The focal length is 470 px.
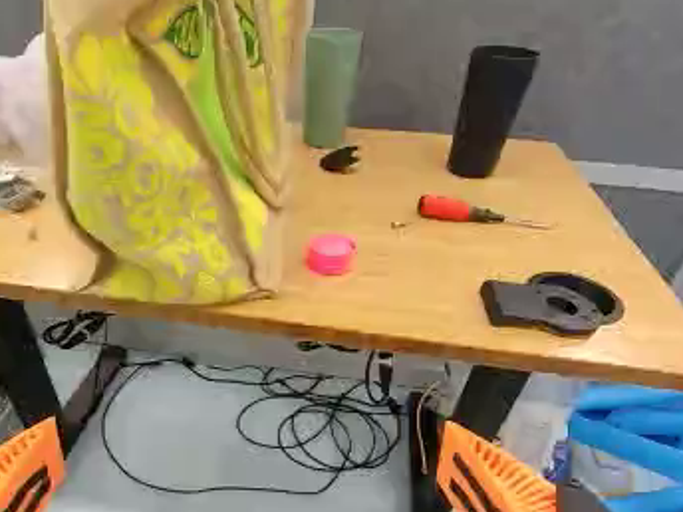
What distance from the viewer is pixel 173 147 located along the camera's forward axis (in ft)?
1.273

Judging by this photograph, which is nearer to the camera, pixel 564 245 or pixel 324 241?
pixel 324 241

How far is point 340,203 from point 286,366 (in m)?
0.665

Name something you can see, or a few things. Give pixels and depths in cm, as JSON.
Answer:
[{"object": "black cup", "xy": [491, 112], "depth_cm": 76.2}, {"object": "burlap bag", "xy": [161, 137], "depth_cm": 37.5}, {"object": "table", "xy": [390, 280], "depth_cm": 56.1}, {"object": "green cup", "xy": [332, 88], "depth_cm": 82.3}]

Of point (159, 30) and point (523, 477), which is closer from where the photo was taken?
point (523, 477)

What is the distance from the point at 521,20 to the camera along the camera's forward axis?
2.935 feet

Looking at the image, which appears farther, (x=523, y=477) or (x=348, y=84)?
(x=348, y=84)

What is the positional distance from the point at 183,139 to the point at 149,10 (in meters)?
0.094

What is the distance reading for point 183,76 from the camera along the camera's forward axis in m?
0.395

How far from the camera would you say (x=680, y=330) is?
54.2cm

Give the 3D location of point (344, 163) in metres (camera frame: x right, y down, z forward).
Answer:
(-0.001, -0.142, 0.807)

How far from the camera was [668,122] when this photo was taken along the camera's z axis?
3.112 feet

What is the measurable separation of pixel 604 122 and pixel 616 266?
0.414 m

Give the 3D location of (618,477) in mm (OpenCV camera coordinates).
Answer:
(673, 550, 1235)

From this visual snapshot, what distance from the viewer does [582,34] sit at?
89.3 cm

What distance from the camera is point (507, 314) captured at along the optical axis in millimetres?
503

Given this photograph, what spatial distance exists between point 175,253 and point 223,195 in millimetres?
73

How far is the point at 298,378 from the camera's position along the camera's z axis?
1.253 m
